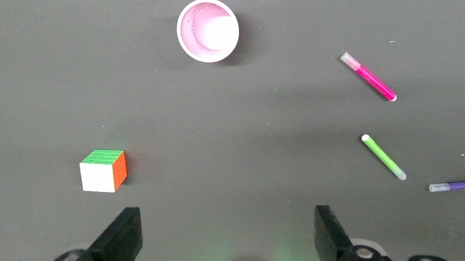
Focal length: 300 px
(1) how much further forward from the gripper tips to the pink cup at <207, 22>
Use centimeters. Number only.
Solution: 36.3
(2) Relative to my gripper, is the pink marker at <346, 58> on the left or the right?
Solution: right
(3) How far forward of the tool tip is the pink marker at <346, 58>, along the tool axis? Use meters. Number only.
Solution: 0.379
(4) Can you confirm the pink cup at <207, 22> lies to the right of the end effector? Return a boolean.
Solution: false
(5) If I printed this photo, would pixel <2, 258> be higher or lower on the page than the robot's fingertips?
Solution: lower
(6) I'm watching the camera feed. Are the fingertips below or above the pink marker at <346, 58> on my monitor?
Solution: below
